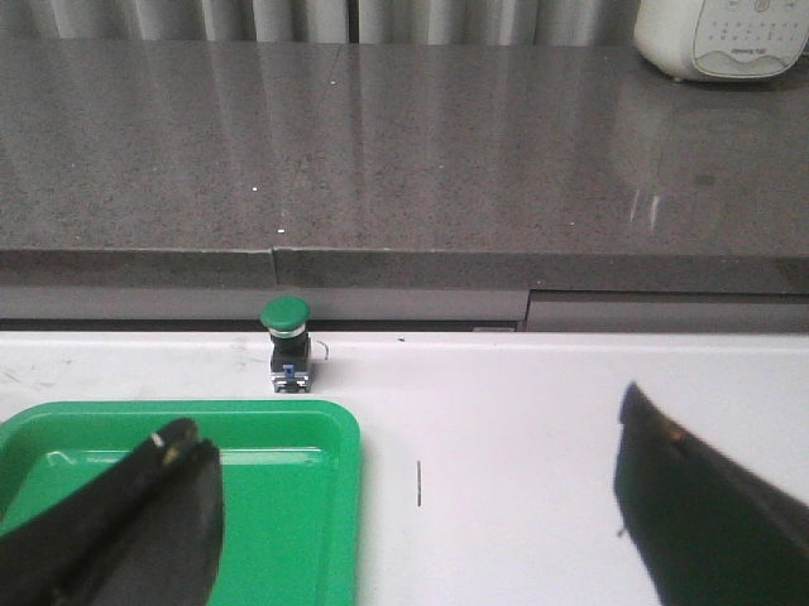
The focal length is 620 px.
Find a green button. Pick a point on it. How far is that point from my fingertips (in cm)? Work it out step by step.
Where the fingertips would meet: at (416, 458), depth ≈ 11.7 cm
Green button: at (285, 314), depth ≈ 48.7 cm
Forward = object depth - fingertip depth = 48.7 - 11.7 = 37.0 cm
Right of the fingertips ≈ -9.4 cm
Down from the fingertips ≈ -1.1 cm
Distance = √(forward² + right² + down²) = √(37.0² + (-9.4)² + (-1.1)²) = 38.2 cm
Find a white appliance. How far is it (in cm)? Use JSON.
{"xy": [695, 38], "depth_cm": 81.7}
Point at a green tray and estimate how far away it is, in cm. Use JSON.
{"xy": [291, 451], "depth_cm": 47.0}
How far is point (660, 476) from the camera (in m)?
0.098
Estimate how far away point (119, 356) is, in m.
0.554
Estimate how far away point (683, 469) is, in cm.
9.1
